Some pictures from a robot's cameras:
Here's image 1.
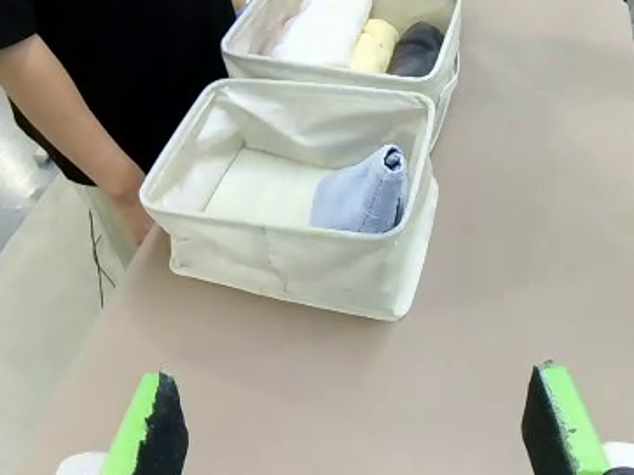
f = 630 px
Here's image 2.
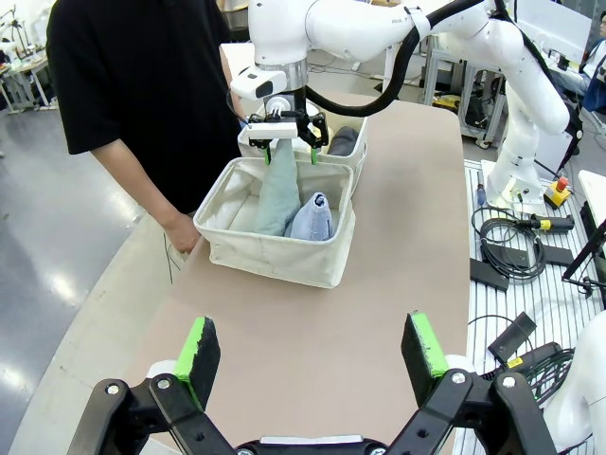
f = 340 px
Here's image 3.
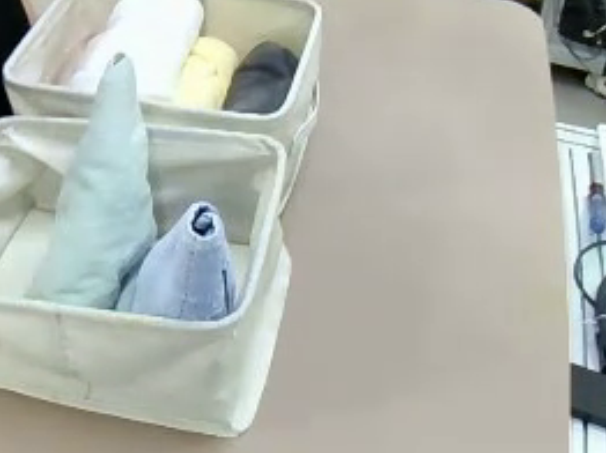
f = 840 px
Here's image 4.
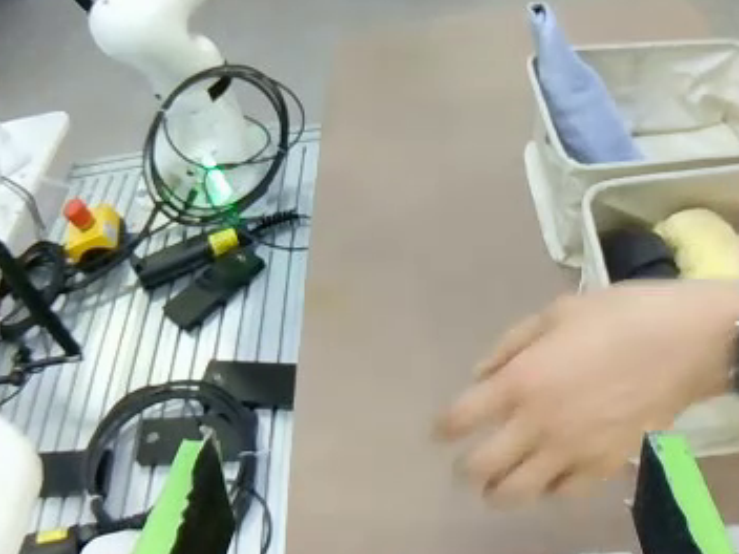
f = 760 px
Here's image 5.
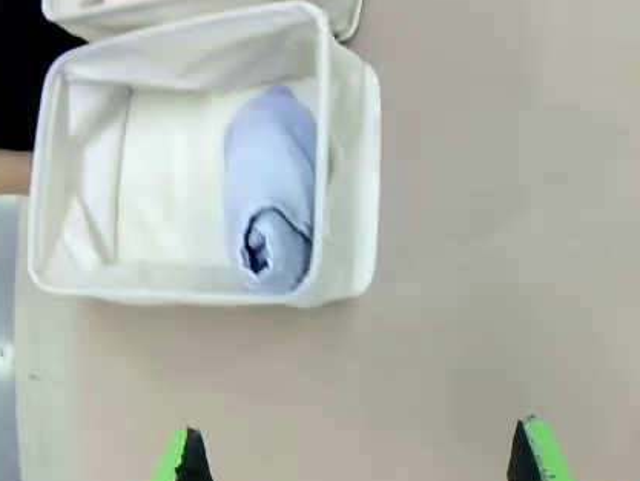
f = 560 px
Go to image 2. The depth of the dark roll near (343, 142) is 847 mm.
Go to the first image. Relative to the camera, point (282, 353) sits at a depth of 649 mm.
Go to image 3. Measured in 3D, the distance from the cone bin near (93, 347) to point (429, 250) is 364 mm.
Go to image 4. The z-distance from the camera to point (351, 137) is 1004 mm.
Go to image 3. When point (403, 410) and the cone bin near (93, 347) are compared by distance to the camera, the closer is the cone bin near (93, 347).
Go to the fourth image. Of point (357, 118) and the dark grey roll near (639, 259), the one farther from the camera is point (357, 118).
